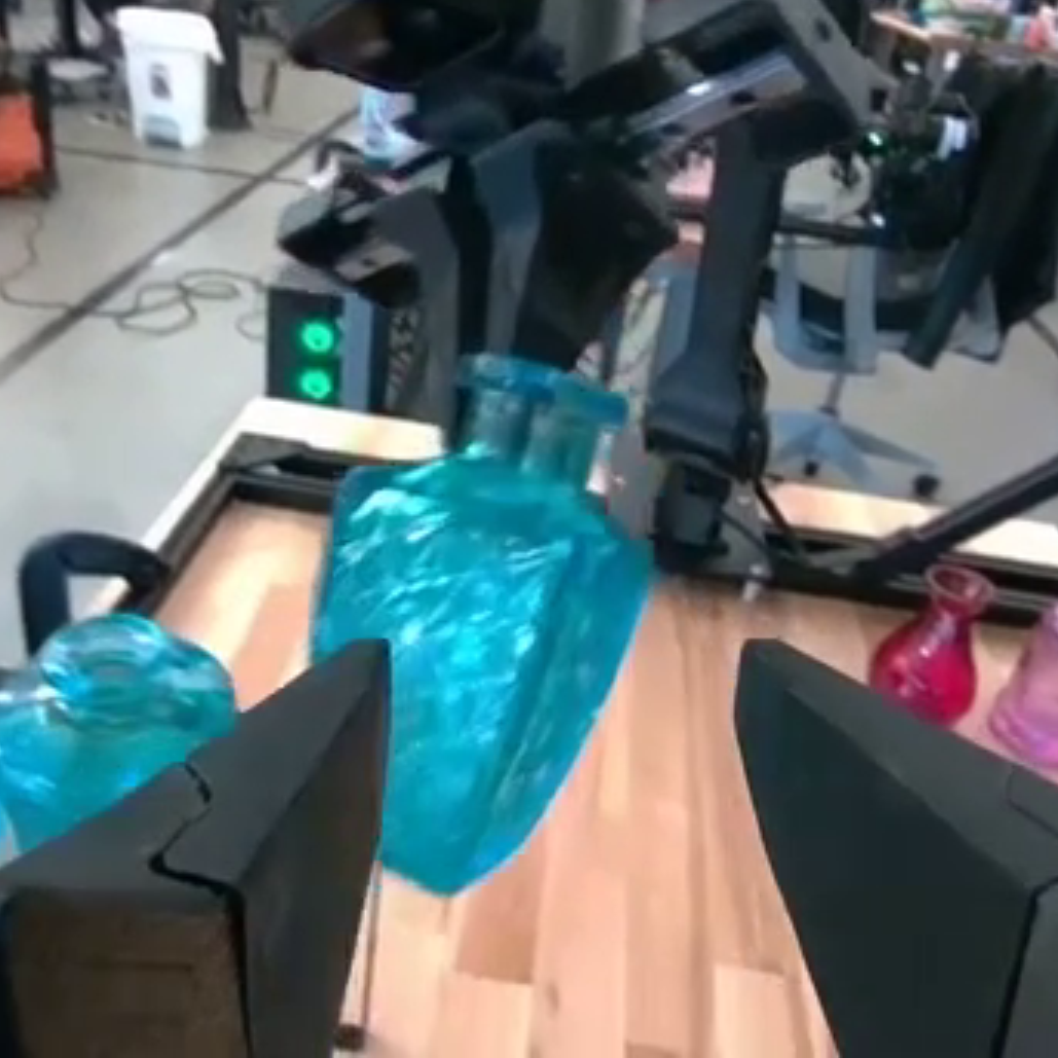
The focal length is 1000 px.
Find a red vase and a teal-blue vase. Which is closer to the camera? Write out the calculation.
Red vase: pixel (923, 658), depth ≈ 65.1 cm
Teal-blue vase: pixel (485, 569), depth ≈ 22.3 cm
Depths: 22.3 < 65.1
Answer: teal-blue vase
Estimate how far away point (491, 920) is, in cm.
50.1
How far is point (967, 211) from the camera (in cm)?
218.6
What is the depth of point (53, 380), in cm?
285.2
